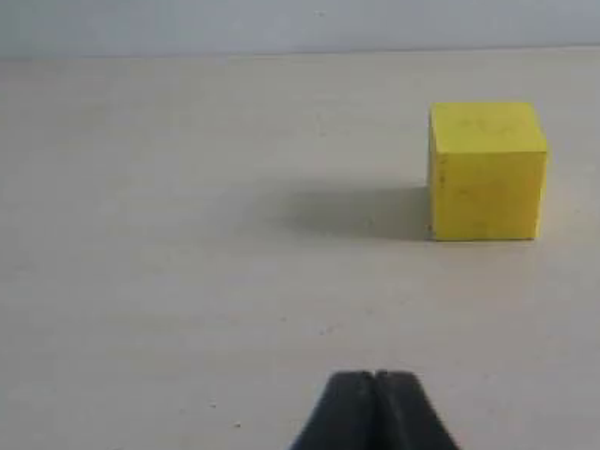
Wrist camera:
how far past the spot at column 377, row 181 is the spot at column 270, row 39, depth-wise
Approx. 17.2 centimetres.
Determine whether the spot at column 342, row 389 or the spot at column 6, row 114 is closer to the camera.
The spot at column 342, row 389.
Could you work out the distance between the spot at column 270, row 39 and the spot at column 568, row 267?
Approx. 35.5 centimetres.
